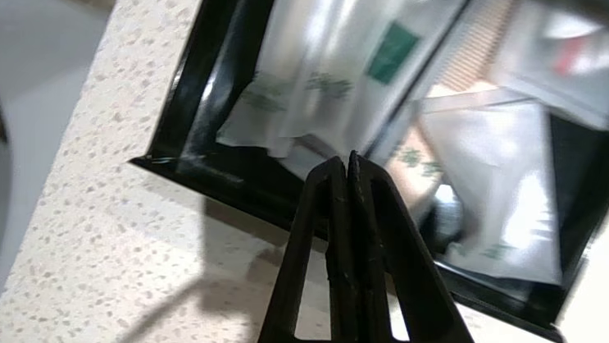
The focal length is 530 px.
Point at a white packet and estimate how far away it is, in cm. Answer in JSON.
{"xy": [486, 129], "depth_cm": 24.6}
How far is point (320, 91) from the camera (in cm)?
26.6
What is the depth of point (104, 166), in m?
0.301
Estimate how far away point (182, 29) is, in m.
0.292
